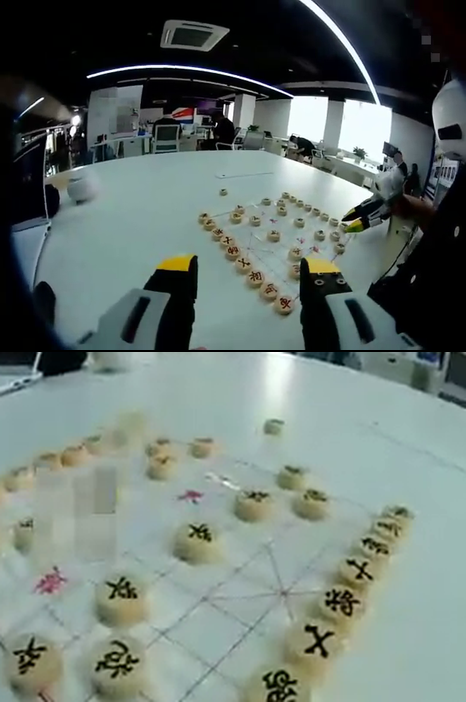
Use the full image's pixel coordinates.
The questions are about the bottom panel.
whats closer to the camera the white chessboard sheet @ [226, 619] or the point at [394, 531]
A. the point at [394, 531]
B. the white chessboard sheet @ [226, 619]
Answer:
B.
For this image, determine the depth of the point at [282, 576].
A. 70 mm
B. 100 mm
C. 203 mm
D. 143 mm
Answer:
C.
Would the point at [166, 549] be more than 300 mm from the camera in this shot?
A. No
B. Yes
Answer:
A.
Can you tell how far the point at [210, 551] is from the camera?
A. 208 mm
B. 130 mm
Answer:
A.
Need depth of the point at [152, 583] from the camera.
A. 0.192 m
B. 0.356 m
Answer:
A.
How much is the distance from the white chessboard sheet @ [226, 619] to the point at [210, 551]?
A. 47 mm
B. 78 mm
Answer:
A.
